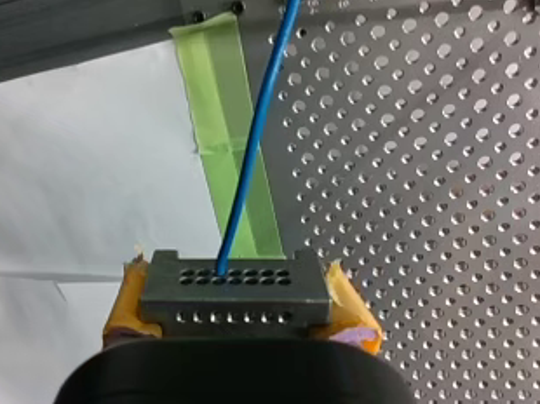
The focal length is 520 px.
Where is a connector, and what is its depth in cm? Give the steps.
Position in the image: (234, 291)
Edge pixels: (143, 293), (328, 293)
Apparent size = 328 - 143 = 185 px
Real size ≈ 4.0 cm
Depth = focal length × real size / apparent size = 520 × 4.0 / 185 = 11.2 cm
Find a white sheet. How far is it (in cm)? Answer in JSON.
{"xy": [46, 176], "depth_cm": 47.3}
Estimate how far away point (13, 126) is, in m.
0.461
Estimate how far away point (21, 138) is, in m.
0.464
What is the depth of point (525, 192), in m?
0.365
